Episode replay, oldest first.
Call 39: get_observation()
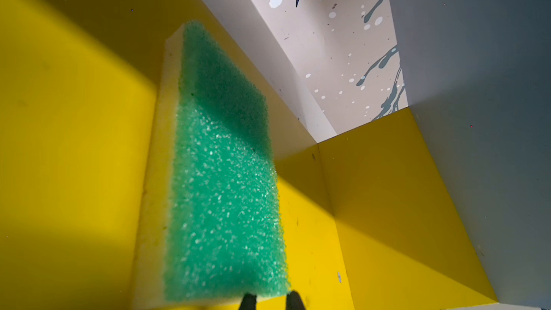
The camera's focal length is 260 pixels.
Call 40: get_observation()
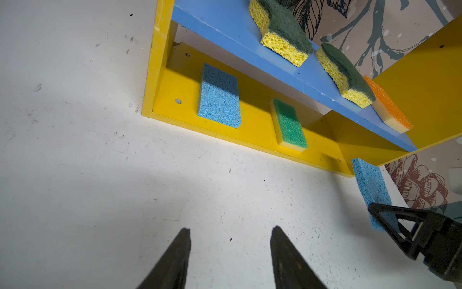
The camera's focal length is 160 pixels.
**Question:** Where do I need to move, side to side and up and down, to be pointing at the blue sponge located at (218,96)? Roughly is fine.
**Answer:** Shift 17 millimeters left and 24 millimeters up.

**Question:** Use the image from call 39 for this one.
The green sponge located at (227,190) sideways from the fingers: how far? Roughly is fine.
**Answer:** 16 millimeters left, approximately.

